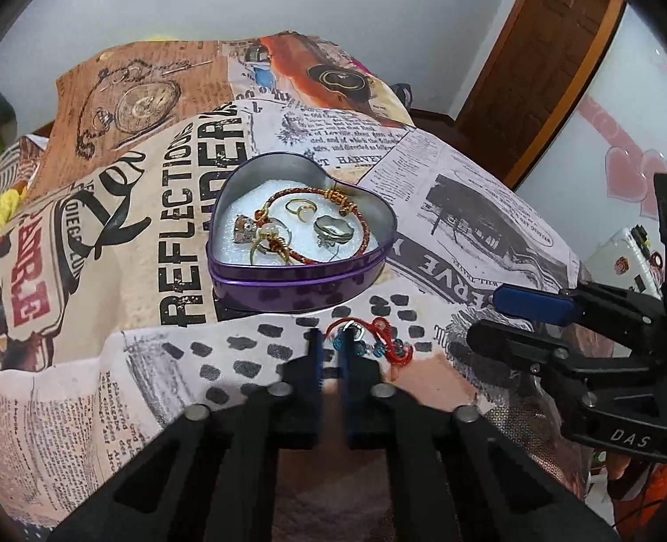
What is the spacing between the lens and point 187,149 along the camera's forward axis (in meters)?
0.177

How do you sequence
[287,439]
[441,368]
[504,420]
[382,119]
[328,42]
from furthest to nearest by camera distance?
[328,42]
[382,119]
[441,368]
[504,420]
[287,439]

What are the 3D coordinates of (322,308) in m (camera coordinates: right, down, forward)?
(-0.006, 0.019, 0.139)

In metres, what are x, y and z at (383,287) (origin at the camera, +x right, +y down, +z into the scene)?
(0.029, 0.010, 0.155)

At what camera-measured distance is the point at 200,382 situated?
9.9cm

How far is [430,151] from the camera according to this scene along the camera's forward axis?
268mm

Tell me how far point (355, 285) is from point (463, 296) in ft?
0.251

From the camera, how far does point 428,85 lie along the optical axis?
1.509 meters

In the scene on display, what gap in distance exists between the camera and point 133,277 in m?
0.114

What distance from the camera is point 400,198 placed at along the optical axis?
0.668ft

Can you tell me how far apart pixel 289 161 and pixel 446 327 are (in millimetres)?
142

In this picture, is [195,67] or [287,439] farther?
[195,67]

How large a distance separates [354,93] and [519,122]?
153.5 cm

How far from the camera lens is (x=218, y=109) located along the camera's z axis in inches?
11.18

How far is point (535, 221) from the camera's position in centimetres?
23.1

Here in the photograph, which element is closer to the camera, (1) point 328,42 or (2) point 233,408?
(2) point 233,408

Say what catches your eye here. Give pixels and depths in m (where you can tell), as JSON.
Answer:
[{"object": "wooden door", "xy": [535, 74]}, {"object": "purple heart-shaped tin", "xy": [298, 290], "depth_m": 0.120}, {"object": "red-and-gold bangle", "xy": [364, 224]}]

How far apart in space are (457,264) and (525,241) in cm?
11.1
